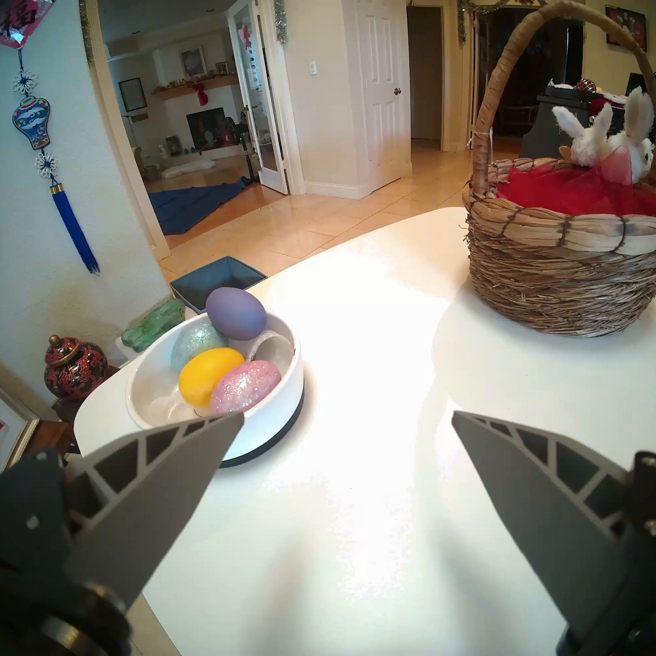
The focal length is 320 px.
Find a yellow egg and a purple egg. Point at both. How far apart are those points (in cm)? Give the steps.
Yellow egg: pixel (207, 375), depth ≈ 23.2 cm
Purple egg: pixel (234, 311), depth ≈ 25.1 cm
Difference in the image plane ≈ 5.0 cm
Depth difference = 25.1 − 23.2 = 1.9 cm
Distance = √(difference in the image plane² + depth difference²) = √(5.0² + 1.9²) = 5.3 cm
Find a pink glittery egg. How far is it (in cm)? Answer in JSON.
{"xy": [245, 387], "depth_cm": 21.6}
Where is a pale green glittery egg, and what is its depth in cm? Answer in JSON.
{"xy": [197, 342], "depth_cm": 25.9}
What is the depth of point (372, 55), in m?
2.595
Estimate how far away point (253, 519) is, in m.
0.198
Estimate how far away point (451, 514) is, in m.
0.190
